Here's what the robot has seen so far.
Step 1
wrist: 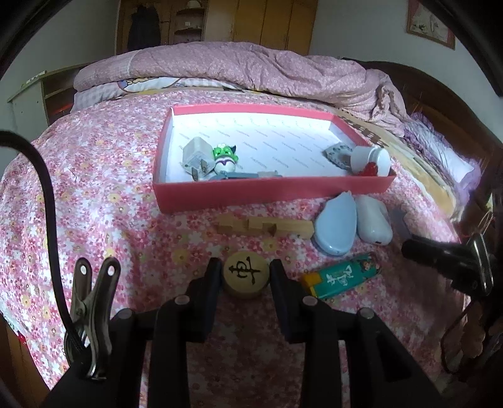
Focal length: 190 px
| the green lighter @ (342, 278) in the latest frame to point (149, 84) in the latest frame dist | 83.6 cm |
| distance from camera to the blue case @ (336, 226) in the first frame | 16.4 cm |
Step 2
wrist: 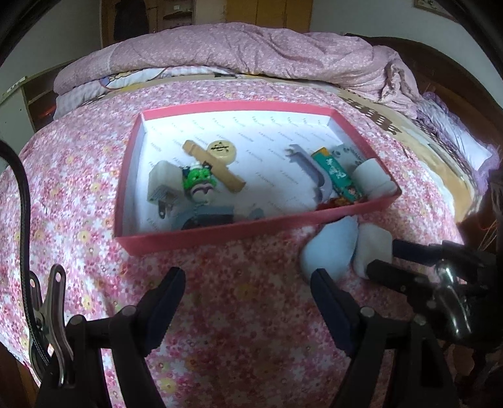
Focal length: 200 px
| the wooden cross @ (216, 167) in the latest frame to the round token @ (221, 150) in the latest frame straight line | 2.6 cm |
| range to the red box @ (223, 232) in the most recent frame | 13.7 cm |
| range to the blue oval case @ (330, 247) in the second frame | 15.5 cm |
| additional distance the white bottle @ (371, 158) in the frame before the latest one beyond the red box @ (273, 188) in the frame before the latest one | 3.0 cm |
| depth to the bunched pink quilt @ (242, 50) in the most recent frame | 58.0 cm |
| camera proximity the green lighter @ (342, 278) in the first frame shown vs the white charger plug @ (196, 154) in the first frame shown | The green lighter |
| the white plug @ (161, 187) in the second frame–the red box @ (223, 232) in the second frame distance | 5.9 cm |
